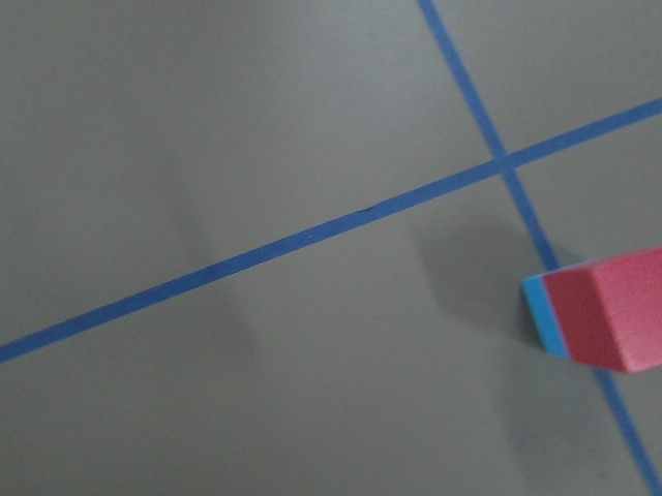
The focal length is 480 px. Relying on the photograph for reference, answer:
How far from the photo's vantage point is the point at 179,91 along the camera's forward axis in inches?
12.40

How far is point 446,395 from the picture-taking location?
0.977ft

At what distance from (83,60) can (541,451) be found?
385 mm

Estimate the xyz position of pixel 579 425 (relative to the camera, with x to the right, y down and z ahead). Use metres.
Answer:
(0.154, 0.109, 0.297)

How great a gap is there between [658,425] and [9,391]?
40.2 cm

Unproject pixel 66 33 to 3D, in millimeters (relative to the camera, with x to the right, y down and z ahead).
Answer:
(-176, -144, 318)

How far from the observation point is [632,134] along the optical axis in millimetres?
318

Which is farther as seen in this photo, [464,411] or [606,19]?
[606,19]

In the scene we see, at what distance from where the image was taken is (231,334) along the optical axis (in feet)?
0.981

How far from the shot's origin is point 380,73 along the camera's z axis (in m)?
0.319

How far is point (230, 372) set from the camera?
29.6cm

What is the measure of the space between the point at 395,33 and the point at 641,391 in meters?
0.280

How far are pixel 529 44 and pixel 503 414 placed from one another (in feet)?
0.800

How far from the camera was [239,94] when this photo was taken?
1.035 feet

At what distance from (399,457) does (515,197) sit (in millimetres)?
180

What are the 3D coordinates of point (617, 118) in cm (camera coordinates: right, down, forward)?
(19.1, -8.8, 31.9)

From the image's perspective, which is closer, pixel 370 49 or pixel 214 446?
pixel 214 446

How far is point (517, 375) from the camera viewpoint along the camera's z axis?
30.0 cm

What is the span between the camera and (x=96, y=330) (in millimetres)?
298

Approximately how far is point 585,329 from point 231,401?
0.664 ft
